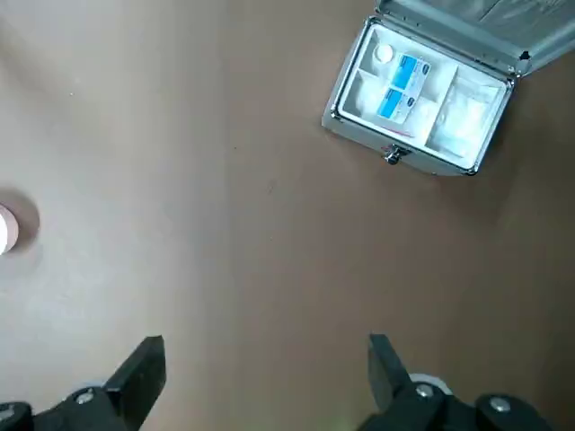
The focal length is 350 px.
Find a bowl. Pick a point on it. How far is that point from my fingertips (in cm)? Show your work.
Where the fingertips would meet: pixel (269, 338), depth ≈ 15.6 cm
Bowl: pixel (7, 230), depth ≈ 59.4 cm
Ahead = object depth − fingertip depth = 59.4 − 15.6 = 43.8 cm
Right of the fingertips ≈ -47.6 cm
Down from the fingertips ≈ -3.2 cm
Straight-line distance = √(ahead² + right² + down²) = √(43.8² + (-47.6)² + (-3.2)²) = 64.8 cm
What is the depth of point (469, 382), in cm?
70.6
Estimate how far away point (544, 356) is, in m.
0.709
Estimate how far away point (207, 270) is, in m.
0.656
